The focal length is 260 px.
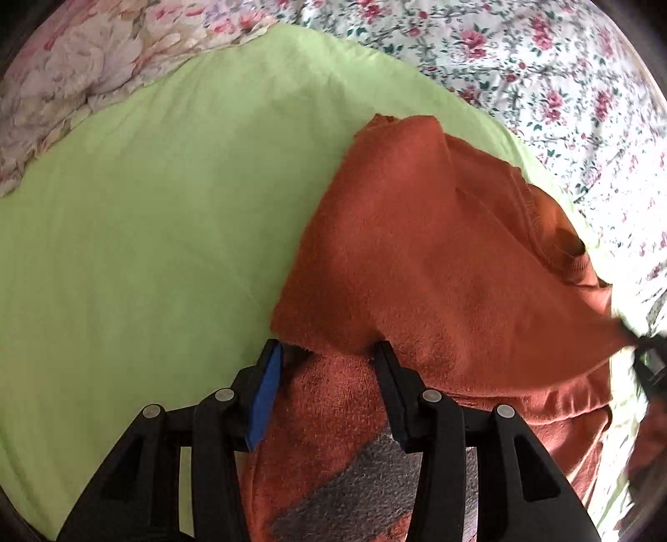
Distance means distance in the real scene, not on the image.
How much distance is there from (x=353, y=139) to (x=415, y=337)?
0.169m

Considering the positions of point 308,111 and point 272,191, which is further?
point 308,111

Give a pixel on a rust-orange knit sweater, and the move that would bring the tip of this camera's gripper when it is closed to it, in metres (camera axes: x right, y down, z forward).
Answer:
(438, 250), offset (0.071, -0.054, 0.024)

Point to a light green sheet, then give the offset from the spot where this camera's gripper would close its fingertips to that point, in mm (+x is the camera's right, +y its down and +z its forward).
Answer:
(146, 229), offset (-116, -67, 1)

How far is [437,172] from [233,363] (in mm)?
189

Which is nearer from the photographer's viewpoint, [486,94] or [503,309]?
[503,309]

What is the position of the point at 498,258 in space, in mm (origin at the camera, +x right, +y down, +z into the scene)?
(131, -16, 166)

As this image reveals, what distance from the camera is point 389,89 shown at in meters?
0.227

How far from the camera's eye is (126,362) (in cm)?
10.2

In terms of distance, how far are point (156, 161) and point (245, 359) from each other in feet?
0.535

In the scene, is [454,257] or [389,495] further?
[454,257]

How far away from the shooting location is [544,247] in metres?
0.189

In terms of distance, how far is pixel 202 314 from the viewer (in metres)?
0.126

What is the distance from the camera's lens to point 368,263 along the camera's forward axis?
12.9 centimetres

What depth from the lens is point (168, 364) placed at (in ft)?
0.362

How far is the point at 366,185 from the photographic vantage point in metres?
0.140

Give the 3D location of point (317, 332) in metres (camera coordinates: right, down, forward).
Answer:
(-0.005, 0.025, 0.120)

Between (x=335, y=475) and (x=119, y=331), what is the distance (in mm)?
139

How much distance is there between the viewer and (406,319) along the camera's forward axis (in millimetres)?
126

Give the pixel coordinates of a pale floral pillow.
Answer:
(71, 71)
